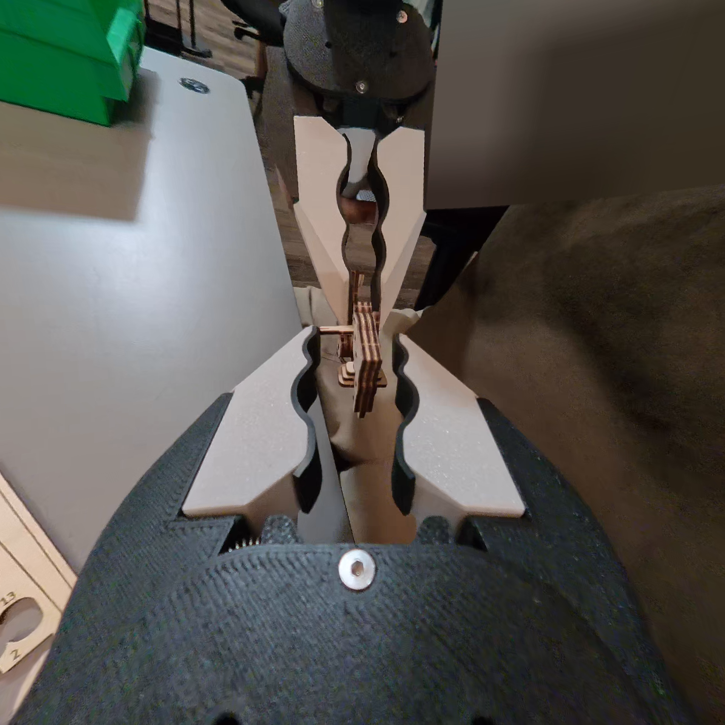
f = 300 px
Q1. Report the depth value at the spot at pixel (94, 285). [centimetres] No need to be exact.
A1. about 19 centimetres

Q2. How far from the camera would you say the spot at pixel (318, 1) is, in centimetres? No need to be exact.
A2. about 14 centimetres

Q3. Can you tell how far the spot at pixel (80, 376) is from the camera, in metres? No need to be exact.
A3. about 0.16 metres

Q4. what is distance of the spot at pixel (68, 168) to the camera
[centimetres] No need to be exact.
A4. about 23 centimetres

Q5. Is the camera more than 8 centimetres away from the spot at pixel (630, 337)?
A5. yes

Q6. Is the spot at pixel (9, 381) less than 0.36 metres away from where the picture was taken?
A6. yes

